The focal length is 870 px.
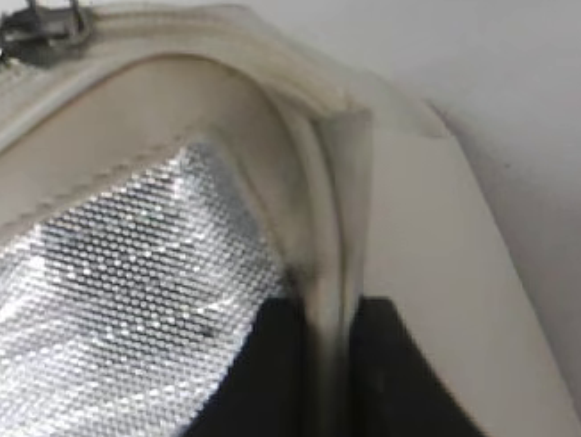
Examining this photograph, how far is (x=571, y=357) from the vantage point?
239mm

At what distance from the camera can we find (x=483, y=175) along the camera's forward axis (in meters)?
0.243

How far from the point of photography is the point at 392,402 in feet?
0.295

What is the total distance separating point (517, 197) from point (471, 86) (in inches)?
1.32

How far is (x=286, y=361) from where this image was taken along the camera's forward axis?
0.099 metres

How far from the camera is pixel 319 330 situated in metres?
0.113

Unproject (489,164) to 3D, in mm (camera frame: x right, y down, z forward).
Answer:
(56, -15, 242)

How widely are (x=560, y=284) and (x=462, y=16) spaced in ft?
0.259

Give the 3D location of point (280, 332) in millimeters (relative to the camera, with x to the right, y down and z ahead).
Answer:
(-1, 14, 107)

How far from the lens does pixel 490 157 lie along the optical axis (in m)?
0.242

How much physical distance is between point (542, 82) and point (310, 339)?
153mm

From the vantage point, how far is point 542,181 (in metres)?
0.237

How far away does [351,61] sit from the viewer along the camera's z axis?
0.253 metres

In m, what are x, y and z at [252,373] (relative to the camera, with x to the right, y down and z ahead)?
(-0.004, 0.017, 0.097)

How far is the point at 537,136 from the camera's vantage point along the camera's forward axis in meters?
0.237
